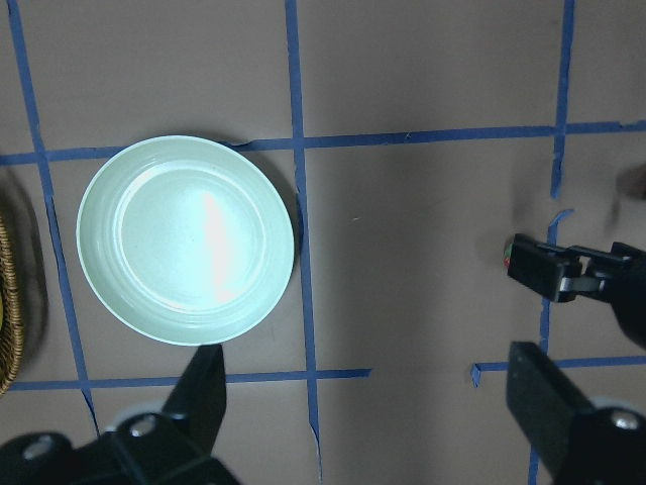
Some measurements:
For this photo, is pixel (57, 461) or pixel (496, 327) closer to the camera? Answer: pixel (57, 461)
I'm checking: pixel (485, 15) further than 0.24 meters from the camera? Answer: yes
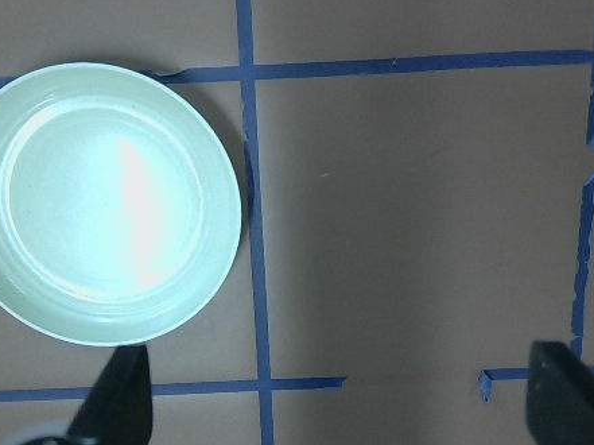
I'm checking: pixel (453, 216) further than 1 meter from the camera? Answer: no
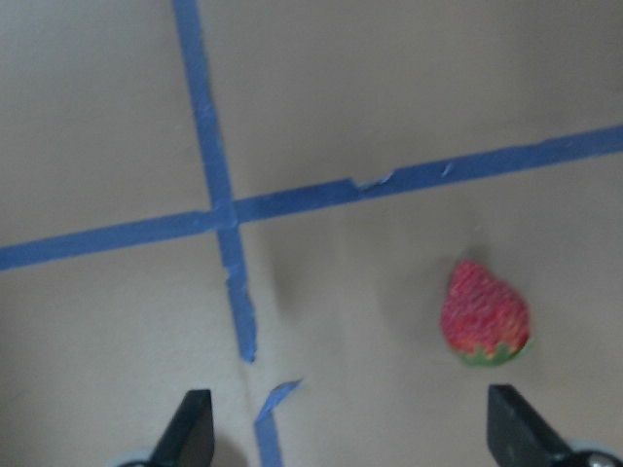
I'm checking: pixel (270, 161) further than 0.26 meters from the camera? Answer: no
